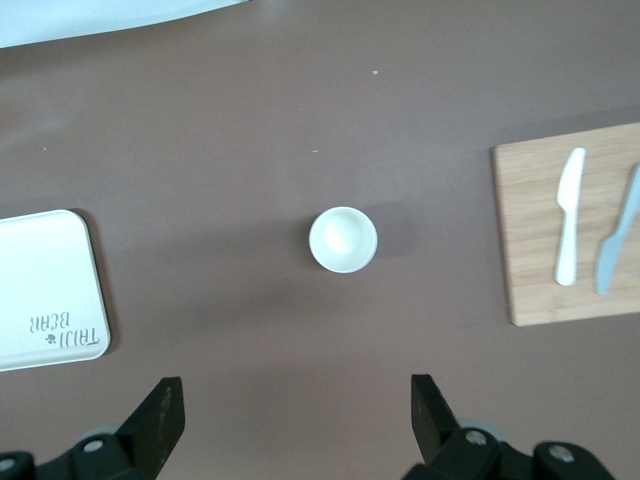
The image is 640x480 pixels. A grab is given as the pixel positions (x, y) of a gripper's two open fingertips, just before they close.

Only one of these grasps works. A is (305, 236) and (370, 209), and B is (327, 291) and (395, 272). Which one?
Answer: A

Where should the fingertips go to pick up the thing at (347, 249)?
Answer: [[308, 229], [379, 243]]

